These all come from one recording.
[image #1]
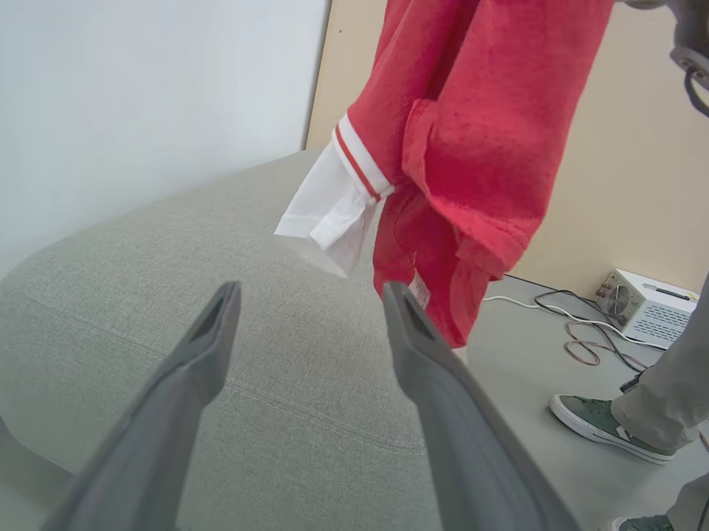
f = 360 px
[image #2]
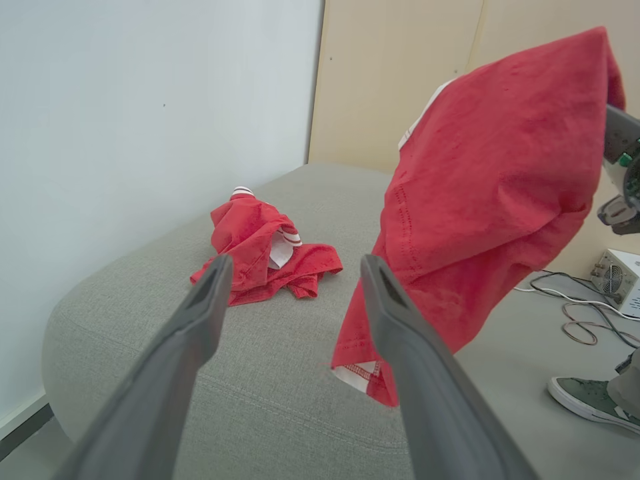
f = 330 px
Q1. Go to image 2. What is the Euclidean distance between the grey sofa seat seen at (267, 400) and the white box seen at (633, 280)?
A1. approx. 1394mm

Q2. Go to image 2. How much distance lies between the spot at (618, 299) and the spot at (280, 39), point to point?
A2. approx. 1492mm

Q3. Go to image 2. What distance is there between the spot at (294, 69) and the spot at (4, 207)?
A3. approx. 1076mm

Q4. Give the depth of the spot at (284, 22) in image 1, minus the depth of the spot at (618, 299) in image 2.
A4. -167mm

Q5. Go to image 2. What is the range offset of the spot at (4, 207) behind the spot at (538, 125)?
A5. approx. 240mm

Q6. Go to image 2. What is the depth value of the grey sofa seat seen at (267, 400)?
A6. approx. 335mm

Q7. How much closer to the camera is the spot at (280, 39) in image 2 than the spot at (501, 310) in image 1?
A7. 196mm

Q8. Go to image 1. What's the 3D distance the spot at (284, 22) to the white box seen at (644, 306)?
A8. approx. 1436mm

